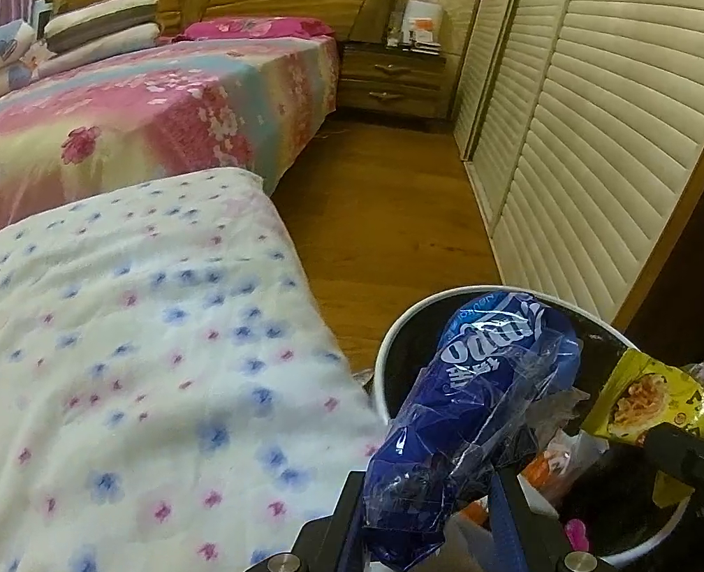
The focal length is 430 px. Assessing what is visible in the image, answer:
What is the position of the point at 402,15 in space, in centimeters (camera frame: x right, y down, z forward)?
(18.5, -144.0, 201.1)

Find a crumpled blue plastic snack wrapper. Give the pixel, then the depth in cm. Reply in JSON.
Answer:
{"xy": [475, 412], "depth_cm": 10.1}

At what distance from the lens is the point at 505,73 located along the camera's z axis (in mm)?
1482

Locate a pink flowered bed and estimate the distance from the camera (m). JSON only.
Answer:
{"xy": [112, 132], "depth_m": 0.547}

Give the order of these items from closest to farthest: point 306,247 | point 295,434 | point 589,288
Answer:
1. point 295,434
2. point 589,288
3. point 306,247

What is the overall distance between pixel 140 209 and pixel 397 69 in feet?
6.556

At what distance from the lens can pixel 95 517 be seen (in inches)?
5.66

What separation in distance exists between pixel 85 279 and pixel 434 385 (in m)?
0.254

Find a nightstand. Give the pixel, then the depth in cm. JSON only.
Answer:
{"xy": [394, 79], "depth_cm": 204.6}

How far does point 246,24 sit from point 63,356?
6.450 ft

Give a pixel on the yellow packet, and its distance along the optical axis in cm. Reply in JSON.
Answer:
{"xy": [670, 404], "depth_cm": 14.8}

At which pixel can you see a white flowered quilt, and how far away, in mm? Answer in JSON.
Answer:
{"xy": [77, 419], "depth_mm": 177}

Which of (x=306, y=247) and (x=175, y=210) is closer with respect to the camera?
(x=175, y=210)

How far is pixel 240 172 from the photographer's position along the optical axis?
0.403 m

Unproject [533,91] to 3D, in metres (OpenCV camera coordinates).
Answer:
(0.501, -0.603, 1.157)

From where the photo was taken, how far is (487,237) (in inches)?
53.01

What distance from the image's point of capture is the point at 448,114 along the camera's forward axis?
214.7cm

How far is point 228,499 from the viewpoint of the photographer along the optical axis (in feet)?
0.520

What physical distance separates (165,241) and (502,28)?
173.7 cm

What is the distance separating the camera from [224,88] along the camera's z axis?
785mm

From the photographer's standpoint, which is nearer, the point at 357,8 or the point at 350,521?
the point at 350,521

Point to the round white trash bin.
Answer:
[387, 348]

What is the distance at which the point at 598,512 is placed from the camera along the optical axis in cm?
26.5
